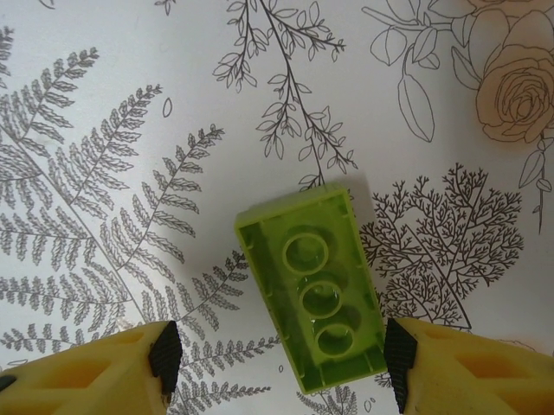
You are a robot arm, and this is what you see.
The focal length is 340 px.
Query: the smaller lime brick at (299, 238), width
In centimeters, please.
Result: 3.3cm
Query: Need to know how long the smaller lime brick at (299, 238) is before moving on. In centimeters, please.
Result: 6.4cm
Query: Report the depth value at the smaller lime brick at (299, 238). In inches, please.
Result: 3.9in
